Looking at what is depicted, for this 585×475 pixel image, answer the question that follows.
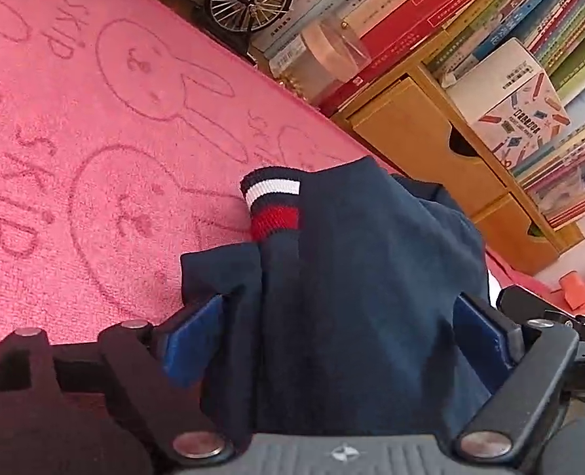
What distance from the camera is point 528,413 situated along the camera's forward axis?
0.212ft

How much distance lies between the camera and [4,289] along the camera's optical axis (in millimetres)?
117

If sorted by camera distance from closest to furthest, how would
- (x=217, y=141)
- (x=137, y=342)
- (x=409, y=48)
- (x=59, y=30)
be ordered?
(x=137, y=342), (x=59, y=30), (x=217, y=141), (x=409, y=48)

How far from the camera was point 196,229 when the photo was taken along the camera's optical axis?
0.201 metres

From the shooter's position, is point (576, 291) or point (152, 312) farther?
point (576, 291)

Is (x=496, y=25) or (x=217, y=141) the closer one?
(x=217, y=141)

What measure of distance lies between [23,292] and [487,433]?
4.68 inches

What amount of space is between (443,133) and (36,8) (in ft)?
1.220

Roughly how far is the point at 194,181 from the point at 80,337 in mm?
105

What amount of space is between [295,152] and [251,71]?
72 millimetres

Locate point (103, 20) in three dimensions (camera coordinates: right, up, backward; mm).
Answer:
(-99, 107, -220)

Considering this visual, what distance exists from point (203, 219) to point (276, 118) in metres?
0.146

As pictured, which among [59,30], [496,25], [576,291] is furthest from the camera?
[576,291]

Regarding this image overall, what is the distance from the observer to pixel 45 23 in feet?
0.598

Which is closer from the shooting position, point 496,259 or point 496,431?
point 496,431

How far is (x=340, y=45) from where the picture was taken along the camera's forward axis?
36.4 centimetres

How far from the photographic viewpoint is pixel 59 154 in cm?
15.8

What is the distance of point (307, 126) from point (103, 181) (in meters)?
0.224

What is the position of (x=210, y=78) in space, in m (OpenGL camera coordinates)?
(-0.052, 0.097, -0.289)

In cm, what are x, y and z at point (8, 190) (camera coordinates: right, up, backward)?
(-8.9, 1.2, -13.3)

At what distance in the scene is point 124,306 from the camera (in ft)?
0.491

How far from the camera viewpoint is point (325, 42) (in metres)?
0.354

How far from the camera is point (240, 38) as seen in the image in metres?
0.351
